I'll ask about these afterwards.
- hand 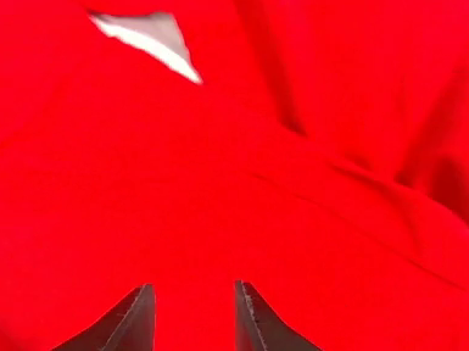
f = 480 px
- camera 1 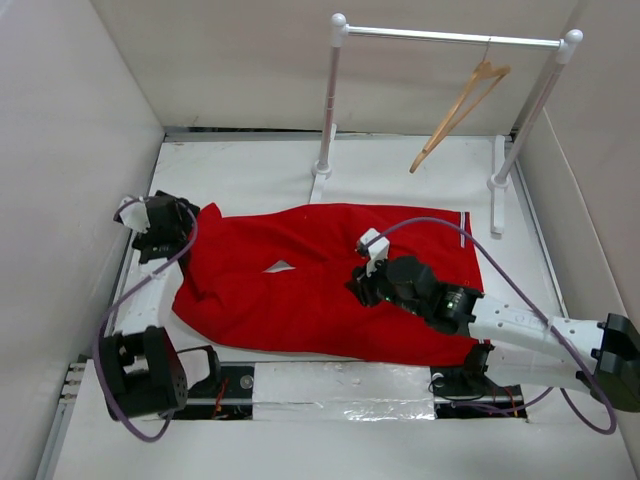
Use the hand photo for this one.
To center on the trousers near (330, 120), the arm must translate right.
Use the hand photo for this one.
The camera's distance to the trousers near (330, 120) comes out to 29.8 cm.
